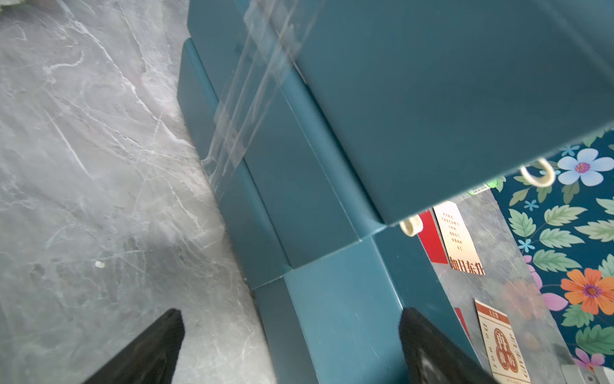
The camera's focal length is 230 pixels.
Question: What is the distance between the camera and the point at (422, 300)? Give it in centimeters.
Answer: 26.9

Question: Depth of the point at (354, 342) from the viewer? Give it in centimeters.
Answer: 23.2

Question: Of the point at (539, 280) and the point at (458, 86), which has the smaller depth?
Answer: point at (458, 86)

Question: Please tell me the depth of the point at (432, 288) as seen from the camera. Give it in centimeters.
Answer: 25.9

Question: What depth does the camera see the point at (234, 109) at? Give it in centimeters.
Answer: 15.5

